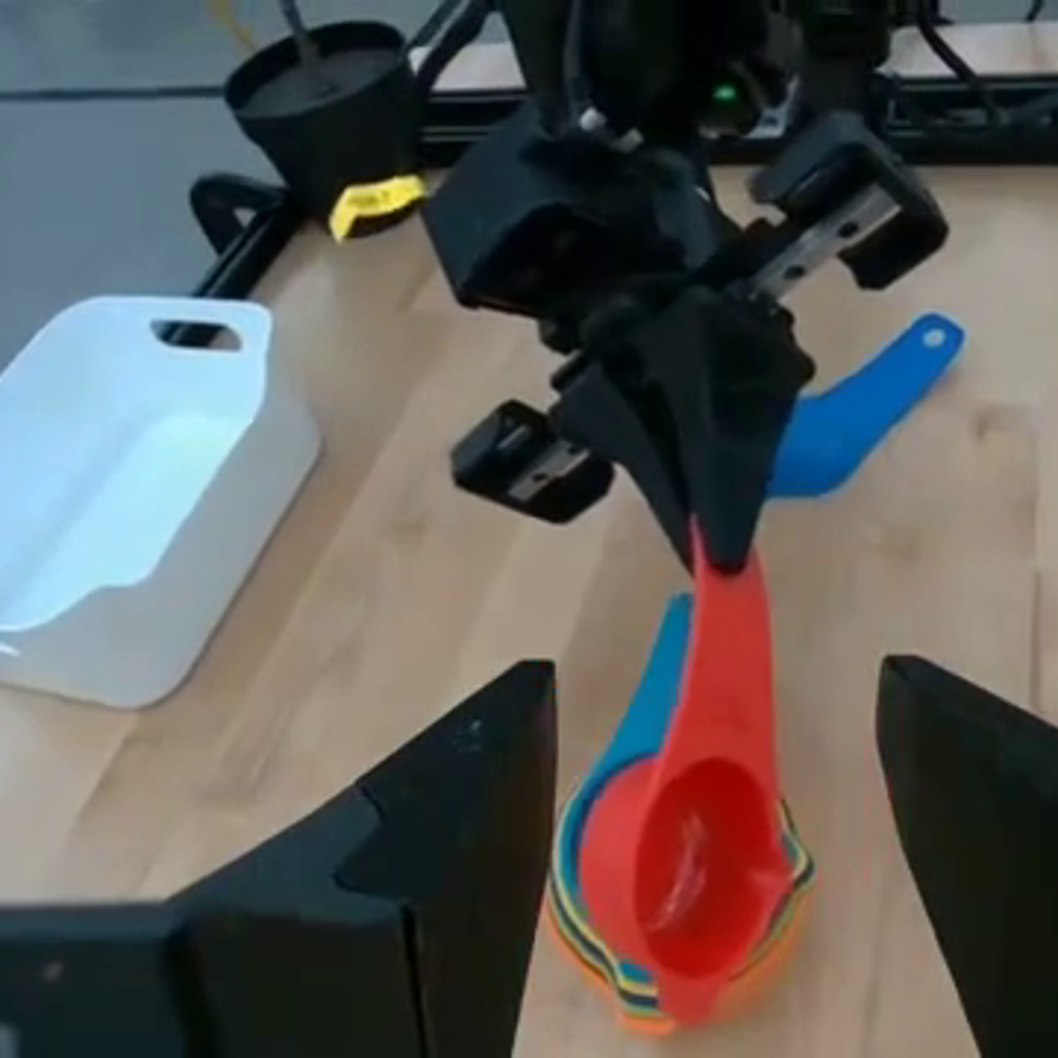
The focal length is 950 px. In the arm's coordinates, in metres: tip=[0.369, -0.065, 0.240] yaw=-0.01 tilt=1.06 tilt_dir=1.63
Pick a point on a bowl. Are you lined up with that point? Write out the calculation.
Bowl: pixel (689, 856)
Spot straight below the gripper: below the image
Offset right in the image ≈ -0.019 m
Offset up in the image ≈ 0.056 m
Image right, in the arm's axes = (cos(yaw), sin(yaw)) = (cos(-0.01), sin(-0.01)) = (1.000, -0.010)
Image up, in the arm's axes = (-sin(yaw), cos(yaw)) = (0.010, 1.000)
Move = offset right * image right + offset up * image up = -0.019 * (1.000, -0.010) + 0.056 * (0.010, 1.000) = (-0.018, 0.056) m
New position = tip + move = (0.369, -0.065) + (-0.018, 0.056) = (0.351, -0.009) m
Distance to move = sqrt((-0.018)^2 + 0.056^2) = 0.059 m
Lined up (within 0.02 m)? 0.059 >= 0.02, so no
